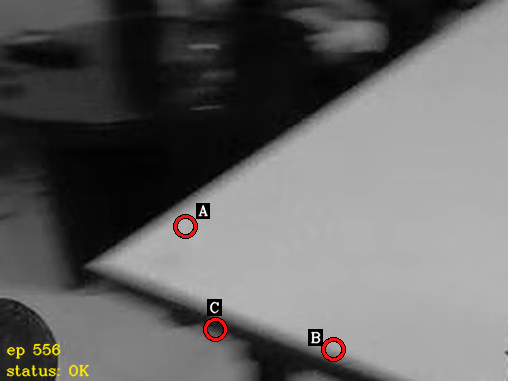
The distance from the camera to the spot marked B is 12.2 inches.
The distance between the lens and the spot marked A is 16.1 inches.
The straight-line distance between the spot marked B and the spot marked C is 2.3 inches.
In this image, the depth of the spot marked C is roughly 13.4 inches.
